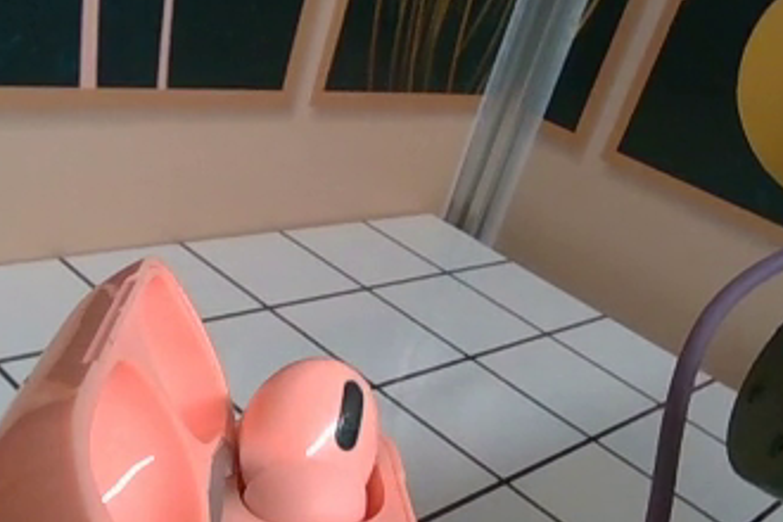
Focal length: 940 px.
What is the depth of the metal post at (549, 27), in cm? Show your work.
Actual span ≈ 5.5 cm
Endpoints: (513, 13), (572, 37)
Span in pixels = sqrt((572 - 513)^2 + (37 - 13)^2) = 64 px
Distance from the camera = focal length * actual span / span in pixels = 940 * 5.5 / 64 = 80.8 cm
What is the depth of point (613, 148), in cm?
80.4
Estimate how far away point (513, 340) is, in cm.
68.4
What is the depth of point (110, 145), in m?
0.59
